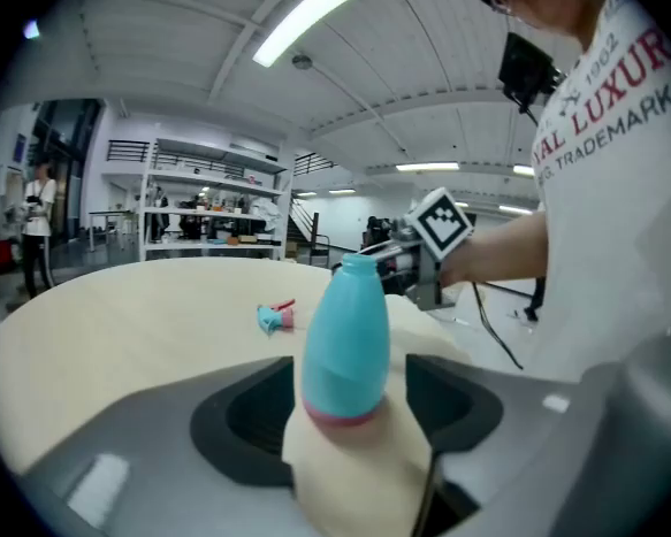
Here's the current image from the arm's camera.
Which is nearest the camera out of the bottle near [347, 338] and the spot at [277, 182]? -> the bottle near [347, 338]
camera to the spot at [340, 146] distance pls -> approx. 338 cm
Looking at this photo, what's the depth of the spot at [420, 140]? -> approx. 253 cm
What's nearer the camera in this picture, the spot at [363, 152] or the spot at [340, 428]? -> the spot at [340, 428]
